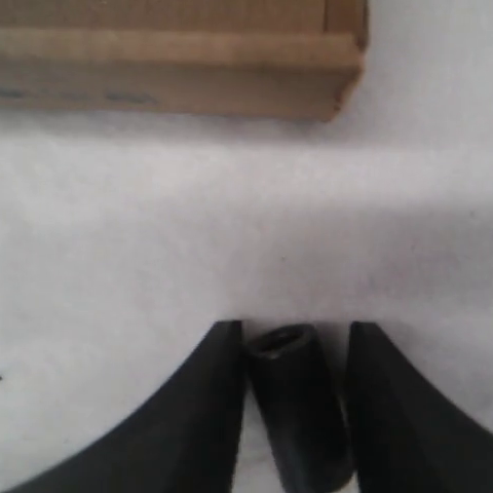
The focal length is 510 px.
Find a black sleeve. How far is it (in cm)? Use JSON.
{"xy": [297, 412], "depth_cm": 10.5}
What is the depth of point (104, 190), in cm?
11.9
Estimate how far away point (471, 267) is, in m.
0.12
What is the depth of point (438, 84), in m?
0.12
